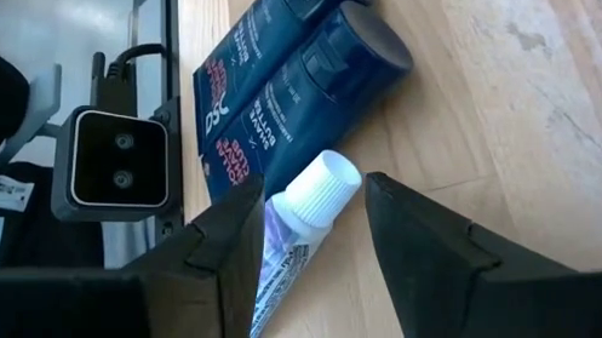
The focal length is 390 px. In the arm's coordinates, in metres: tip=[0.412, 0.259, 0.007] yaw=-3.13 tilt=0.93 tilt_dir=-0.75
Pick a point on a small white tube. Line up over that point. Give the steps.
Small white tube: at (293, 229)
Spot straight below the gripper: (324, 189)
Error right in the picture ≈ -0.010 m
Error up in the picture ≈ -0.011 m
Picture right, in the arm's axes = (cos(yaw), sin(yaw)) = (cos(-3.13), sin(-3.13)) = (-1.000, -0.012)
Picture up, in the arm's axes = (-sin(yaw), cos(yaw)) = (0.012, -1.000)
Move = error right · picture right + error up · picture up = -0.010 · (-1.000, -0.012) + (-0.011) · (0.012, -1.000) = (0.010, 0.011) m
New position = tip + move = (0.412, 0.259) + (0.010, 0.011) = (0.422, 0.270) m
Distance to move = √(0.010² + 0.011²) = 0.015 m
Lined up already (within 0.02 m)? 0.015 < 0.02, so yes
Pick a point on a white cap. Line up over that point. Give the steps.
White cap: at (326, 183)
Spot straight below the gripper: (324, 189)
Error right in the picture ≈ 0.000 m
Error up in the picture ≈ 0.002 m
Picture right, in the arm's axes = (cos(yaw), sin(yaw)) = (cos(-3.13), sin(-3.13)) = (-1.000, -0.012)
Picture up, in the arm's axes = (-sin(yaw), cos(yaw)) = (0.012, -1.000)
Move = error right · picture right + error up · picture up = 0.000 · (-1.000, -0.012) + 0.002 · (0.012, -1.000) = (0.000, -0.002) m
New position = tip + move = (0.412, 0.259) + (0.000, -0.002) = (0.412, 0.257) m
Distance to move = √(0.000² + (-0.002)²) = 0.002 m
Lined up already (within 0.02 m)? 0.002 < 0.02, so yes
